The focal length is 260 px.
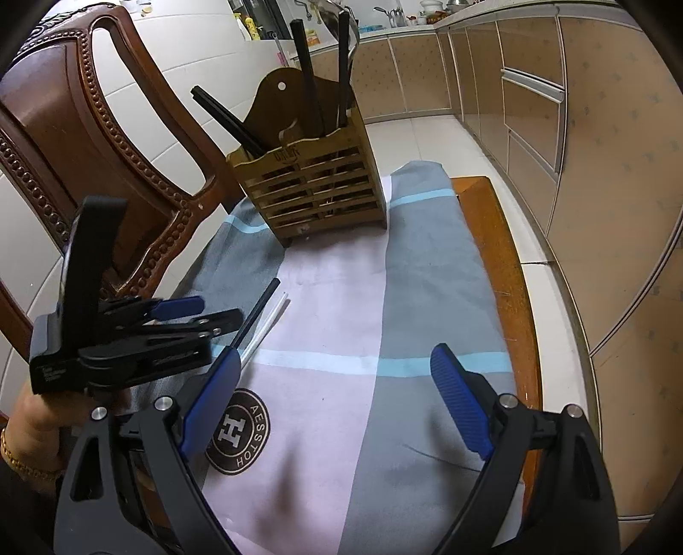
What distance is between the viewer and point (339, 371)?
7.64 inches

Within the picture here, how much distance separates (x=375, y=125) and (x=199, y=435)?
86.81 inches

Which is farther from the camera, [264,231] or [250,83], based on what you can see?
[250,83]

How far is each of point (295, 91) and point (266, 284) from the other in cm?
22.4

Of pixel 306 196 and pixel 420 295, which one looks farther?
pixel 306 196

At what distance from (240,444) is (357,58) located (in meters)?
2.217

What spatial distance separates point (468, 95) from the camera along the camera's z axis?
1090 mm

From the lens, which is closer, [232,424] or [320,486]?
[320,486]

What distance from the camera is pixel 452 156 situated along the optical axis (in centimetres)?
121.3

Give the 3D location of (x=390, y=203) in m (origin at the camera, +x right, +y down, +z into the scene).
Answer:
(0.065, -0.094, 0.319)

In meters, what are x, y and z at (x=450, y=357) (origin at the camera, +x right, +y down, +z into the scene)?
(0.046, 0.033, 0.099)

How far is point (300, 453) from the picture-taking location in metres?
0.153

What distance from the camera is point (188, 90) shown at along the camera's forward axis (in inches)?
28.17

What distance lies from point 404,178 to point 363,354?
0.253 meters

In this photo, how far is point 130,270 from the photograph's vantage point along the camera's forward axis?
9.55 inches

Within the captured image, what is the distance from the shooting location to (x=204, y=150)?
1.130ft

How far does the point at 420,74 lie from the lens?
1.484 meters

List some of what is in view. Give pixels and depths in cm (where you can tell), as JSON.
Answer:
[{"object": "chopstick", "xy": [258, 311], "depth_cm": 27.2}, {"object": "carved wooden chair", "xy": [86, 128]}, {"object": "slatted wooden utensil holder", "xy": [312, 192], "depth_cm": 26.8}, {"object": "wooden table", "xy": [500, 256], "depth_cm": 22.0}]
